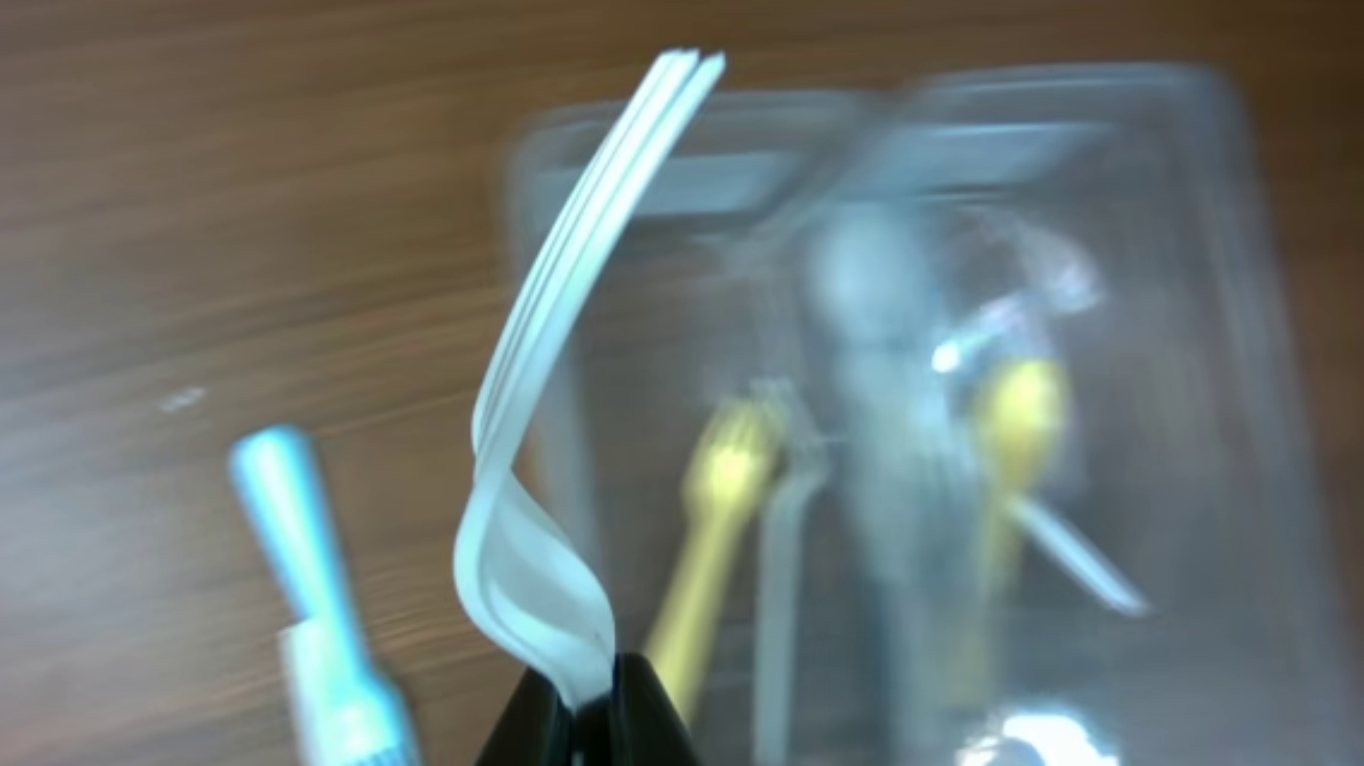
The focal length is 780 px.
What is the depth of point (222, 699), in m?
0.30
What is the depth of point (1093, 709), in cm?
36.7
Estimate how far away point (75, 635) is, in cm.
29.9
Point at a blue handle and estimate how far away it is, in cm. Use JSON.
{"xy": [277, 476], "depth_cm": 31.1}
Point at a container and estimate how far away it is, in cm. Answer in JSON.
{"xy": [913, 246], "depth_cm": 37.2}
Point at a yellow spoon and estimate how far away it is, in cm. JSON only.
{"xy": [731, 459], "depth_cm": 34.9}
